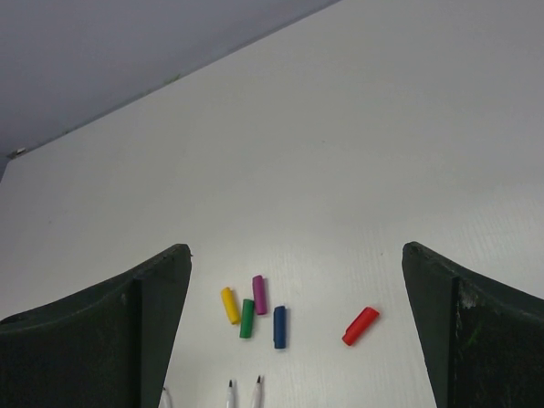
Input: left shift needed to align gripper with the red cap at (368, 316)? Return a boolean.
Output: False
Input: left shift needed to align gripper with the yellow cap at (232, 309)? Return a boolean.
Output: True
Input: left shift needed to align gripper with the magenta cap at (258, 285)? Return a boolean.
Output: True
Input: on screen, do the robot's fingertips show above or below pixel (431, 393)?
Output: Above.
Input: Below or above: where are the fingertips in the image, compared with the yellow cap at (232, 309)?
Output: Above.
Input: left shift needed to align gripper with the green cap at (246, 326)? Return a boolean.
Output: True
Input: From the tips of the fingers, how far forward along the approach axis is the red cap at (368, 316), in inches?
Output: Roughly 2.0 inches.
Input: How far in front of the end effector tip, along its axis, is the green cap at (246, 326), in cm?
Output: Roughly 6.3 centimeters.
